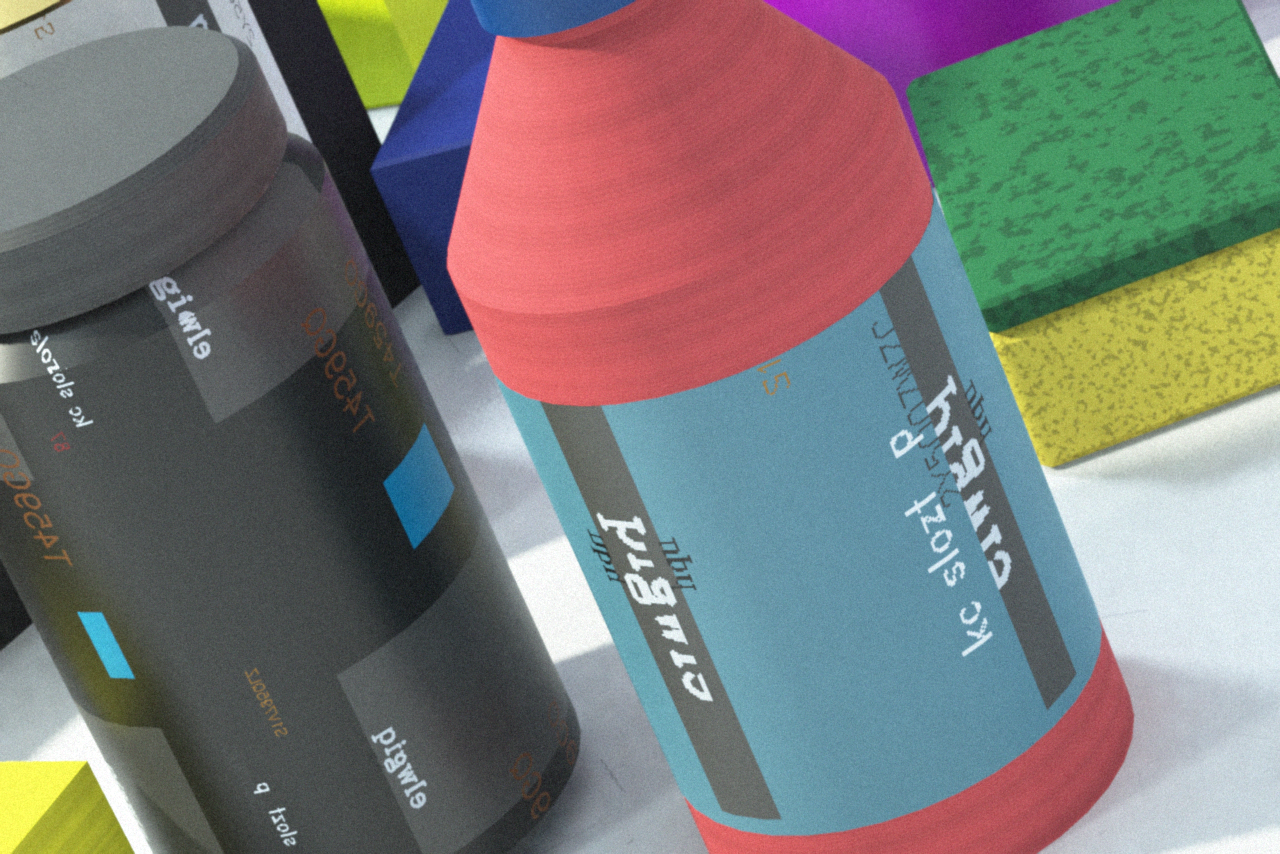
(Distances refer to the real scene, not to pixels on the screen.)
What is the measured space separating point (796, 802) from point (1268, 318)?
0.130 metres

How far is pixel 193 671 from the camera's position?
67.5 cm

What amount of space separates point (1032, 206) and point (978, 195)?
0.042 feet

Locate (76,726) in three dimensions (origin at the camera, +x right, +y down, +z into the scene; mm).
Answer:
(-93, 49, 793)

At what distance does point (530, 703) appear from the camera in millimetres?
703

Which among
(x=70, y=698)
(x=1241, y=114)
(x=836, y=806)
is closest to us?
(x=836, y=806)

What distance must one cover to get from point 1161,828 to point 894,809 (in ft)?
0.120

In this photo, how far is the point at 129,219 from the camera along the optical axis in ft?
2.120

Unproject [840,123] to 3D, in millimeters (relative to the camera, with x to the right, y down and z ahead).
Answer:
(26, -39, 624)

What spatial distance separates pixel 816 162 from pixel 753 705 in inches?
3.03

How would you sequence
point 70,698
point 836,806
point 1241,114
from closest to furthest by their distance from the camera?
point 836,806
point 1241,114
point 70,698

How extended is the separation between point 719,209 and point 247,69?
8.6cm

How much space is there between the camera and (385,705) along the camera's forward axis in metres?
0.682

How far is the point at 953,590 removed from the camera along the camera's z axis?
64.2 centimetres

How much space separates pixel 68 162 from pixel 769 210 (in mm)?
105

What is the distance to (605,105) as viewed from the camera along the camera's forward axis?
616 millimetres

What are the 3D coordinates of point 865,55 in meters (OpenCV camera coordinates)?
(0.039, -0.064, 0.833)

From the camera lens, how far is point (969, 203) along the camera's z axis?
2.498ft

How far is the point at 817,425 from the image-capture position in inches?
24.61

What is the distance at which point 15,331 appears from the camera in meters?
0.655

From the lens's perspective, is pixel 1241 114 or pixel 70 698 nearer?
pixel 1241 114
